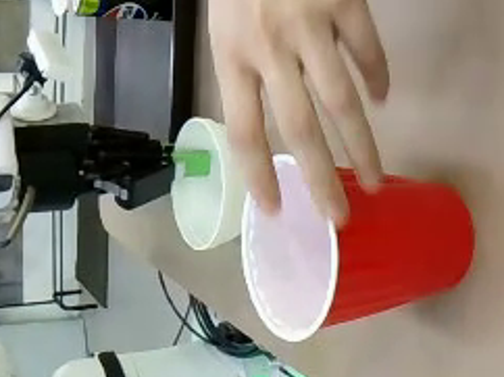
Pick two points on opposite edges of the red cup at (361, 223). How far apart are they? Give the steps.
True size ≈ 12.8 cm
Opposite edges: (244, 264), (454, 191)
Size in the image = sqrt((454 - 244)^2 + (264 - 191)^2) = 222 px
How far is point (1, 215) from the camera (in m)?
0.59
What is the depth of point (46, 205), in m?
0.62
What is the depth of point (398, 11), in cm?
45.6
